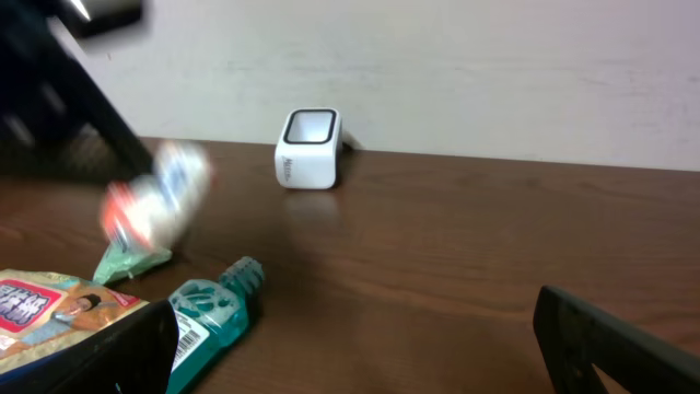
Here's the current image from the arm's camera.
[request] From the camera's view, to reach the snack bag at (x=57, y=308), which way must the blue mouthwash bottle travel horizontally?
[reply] Left
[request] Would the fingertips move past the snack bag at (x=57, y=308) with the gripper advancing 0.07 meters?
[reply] No
